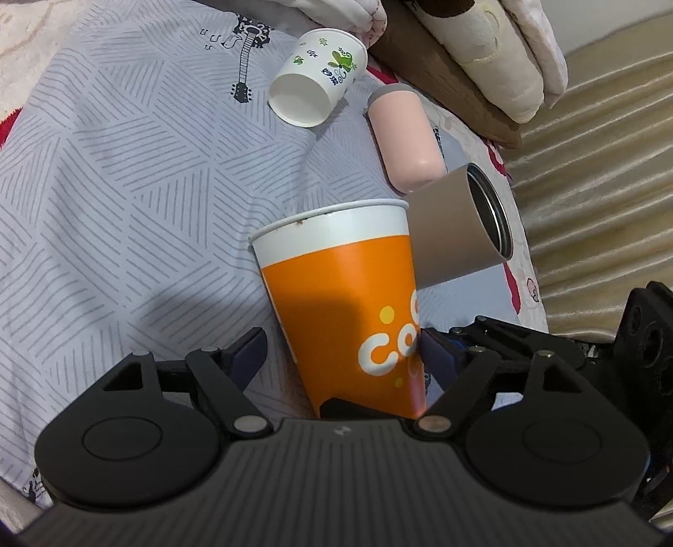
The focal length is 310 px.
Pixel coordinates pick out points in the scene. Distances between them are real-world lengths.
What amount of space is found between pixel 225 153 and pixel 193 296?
0.097 metres

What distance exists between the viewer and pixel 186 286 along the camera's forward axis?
148 mm

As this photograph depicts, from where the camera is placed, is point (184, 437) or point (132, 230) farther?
point (132, 230)

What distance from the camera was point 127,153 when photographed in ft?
0.462

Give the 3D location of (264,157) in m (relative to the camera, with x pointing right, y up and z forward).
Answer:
(-0.053, 0.071, 0.205)

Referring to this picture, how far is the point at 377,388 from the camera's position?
135mm

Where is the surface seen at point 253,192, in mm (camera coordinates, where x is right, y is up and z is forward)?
(-55, 43, 191)

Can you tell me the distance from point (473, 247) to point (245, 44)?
0.253 m

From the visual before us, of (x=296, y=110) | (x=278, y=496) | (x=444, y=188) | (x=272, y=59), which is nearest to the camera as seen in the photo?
(x=278, y=496)

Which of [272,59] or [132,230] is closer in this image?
[132,230]

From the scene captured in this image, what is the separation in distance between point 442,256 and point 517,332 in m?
0.074

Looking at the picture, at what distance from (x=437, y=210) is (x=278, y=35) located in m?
0.230

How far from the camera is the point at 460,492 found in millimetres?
40

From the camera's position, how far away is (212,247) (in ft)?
0.539

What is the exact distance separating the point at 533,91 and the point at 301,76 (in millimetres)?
646

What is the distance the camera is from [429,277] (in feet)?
0.723

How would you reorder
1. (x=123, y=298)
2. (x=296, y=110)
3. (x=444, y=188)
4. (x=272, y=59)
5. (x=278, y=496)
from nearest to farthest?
(x=278, y=496)
(x=123, y=298)
(x=444, y=188)
(x=296, y=110)
(x=272, y=59)

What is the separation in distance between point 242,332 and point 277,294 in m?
0.033

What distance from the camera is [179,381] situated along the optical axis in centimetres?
8.4

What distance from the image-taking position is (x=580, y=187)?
882 mm

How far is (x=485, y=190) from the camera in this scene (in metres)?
0.225

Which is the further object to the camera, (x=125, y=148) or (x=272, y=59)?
(x=272, y=59)

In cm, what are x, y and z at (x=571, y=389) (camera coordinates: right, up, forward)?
(6.7, -3.7, 6.7)
